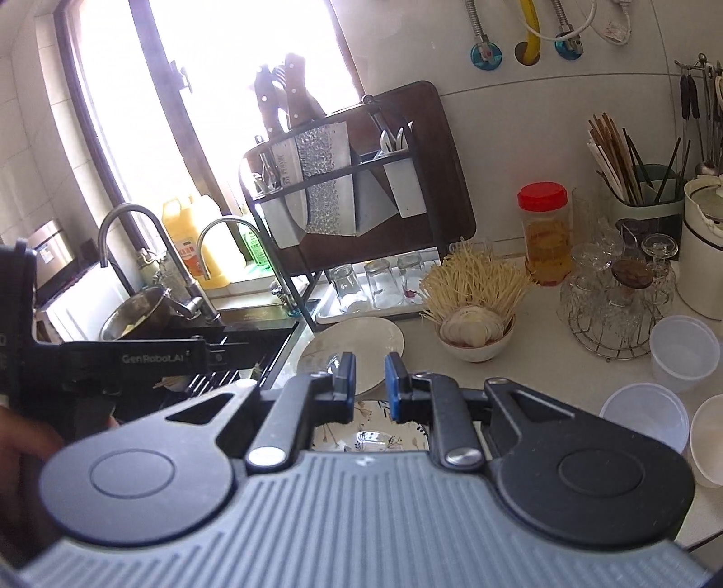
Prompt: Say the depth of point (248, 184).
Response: 51.6 centimetres

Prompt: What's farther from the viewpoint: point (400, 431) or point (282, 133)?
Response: point (282, 133)

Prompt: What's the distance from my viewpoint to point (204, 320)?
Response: 89.1 centimetres

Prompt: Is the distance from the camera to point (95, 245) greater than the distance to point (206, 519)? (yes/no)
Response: yes

